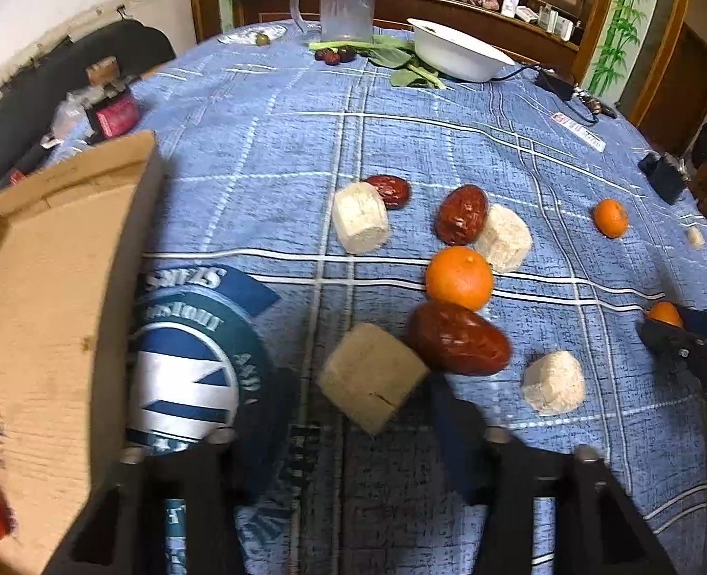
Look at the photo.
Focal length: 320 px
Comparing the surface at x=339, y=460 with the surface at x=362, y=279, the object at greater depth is the surface at x=362, y=279.
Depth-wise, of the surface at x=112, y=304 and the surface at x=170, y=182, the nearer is the surface at x=112, y=304.
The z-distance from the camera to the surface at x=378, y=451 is 11cm.
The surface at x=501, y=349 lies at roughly 12cm from the camera.
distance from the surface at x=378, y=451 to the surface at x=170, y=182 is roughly 22cm
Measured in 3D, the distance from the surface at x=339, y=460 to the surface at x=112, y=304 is 12cm.
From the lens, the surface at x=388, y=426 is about 12cm away.
